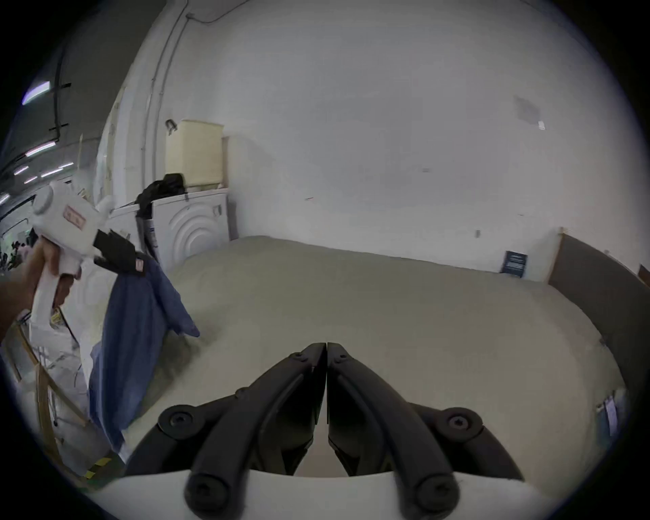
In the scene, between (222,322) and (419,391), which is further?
(222,322)

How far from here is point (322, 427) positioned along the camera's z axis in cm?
22.6

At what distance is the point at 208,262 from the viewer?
2.786 ft

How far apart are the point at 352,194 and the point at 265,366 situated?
919 mm

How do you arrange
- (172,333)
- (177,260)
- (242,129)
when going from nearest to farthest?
(172,333)
(177,260)
(242,129)

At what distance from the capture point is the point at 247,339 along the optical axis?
40.9cm

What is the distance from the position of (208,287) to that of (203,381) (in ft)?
1.368

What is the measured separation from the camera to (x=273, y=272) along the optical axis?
30.06 inches

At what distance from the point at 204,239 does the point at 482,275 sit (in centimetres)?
164.0

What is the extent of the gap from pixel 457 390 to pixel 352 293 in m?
0.427

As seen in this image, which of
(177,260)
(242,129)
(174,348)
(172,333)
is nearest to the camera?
(174,348)

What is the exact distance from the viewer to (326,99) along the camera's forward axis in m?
0.842

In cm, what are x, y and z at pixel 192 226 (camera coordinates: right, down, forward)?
(-83.3, -21.5, 101.5)

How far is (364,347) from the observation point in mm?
398

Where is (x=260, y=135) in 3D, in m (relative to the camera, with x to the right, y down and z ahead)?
(-0.422, -0.813, 1.043)

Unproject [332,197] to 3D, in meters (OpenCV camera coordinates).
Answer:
(0.042, -0.353, 1.046)

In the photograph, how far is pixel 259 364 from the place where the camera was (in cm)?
34.5

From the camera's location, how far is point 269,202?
1.187 m

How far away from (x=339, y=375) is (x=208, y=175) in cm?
151.8

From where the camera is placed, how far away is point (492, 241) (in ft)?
2.655

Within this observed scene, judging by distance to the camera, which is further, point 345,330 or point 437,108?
point 437,108

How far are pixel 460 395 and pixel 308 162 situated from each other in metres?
1.182
